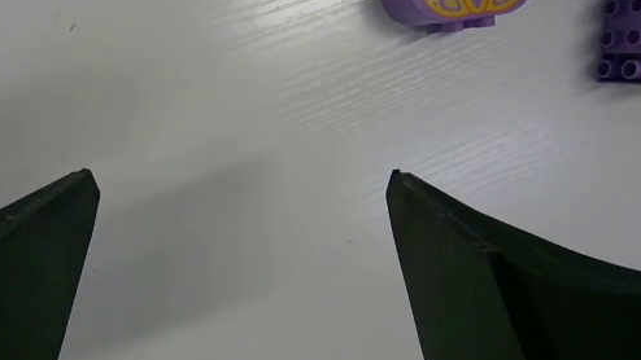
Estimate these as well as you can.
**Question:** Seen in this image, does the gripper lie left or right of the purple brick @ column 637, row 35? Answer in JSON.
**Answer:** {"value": "left"}

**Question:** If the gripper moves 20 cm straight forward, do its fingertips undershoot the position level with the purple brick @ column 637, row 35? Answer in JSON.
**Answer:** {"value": false}

